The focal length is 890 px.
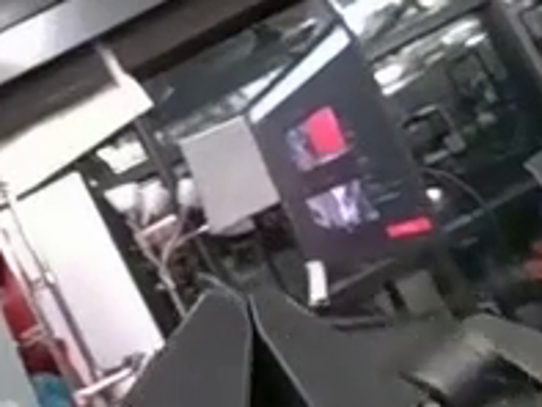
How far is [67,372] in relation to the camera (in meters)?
2.399

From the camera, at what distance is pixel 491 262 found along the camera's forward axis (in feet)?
11.988

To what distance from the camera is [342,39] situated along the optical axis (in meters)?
1.185

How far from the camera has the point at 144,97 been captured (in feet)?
11.842

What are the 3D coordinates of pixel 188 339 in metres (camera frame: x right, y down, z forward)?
(-0.008, 0.013, 0.088)

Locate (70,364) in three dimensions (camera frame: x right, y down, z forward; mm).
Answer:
(-562, 448, 2457)

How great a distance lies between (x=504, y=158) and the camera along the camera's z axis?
3.674 m

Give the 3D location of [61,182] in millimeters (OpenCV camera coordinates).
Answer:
(-735, -72, 3067)

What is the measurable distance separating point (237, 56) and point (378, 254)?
2468 millimetres

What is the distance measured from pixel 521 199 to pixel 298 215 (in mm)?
2301

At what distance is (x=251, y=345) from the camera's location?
0.088 meters

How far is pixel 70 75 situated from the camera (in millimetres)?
3569

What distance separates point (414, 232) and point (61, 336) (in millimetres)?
1601

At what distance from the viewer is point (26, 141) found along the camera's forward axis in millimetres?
3517

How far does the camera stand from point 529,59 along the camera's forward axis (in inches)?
145.90
